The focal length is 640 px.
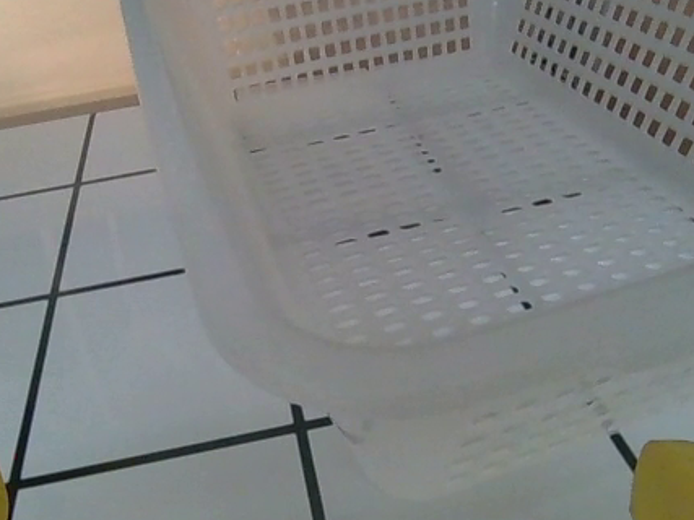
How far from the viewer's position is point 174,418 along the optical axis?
232 millimetres

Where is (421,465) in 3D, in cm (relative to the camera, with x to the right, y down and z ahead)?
(2.1, 6.0, 18.9)

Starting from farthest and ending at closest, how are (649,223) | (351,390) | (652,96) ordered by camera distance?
(652,96) > (649,223) > (351,390)

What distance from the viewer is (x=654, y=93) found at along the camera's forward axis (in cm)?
33.7

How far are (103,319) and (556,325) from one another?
0.706 ft

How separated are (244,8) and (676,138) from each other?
9.78 inches

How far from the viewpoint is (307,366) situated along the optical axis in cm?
11.1

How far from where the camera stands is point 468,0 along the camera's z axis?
0.420 metres

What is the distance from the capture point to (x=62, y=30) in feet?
1.381

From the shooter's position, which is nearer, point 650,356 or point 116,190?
point 650,356

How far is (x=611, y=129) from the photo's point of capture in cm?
35.4

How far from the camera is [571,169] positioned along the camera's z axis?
13.18 inches

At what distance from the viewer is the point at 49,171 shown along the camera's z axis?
15.02 inches

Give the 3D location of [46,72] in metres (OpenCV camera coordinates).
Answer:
(-0.211, -0.132, 0.432)

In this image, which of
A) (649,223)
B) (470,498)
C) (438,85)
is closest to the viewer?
(470,498)

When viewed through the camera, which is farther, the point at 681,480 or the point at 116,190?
the point at 116,190

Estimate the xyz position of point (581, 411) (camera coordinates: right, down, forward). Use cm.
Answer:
(6.8, 4.4, 19.3)

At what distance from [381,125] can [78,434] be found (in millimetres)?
246

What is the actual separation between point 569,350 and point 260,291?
0.057 meters

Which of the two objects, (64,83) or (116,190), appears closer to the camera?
(116,190)

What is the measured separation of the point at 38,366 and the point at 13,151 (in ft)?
0.688

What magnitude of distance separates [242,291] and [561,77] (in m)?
0.327

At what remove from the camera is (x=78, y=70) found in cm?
43.7
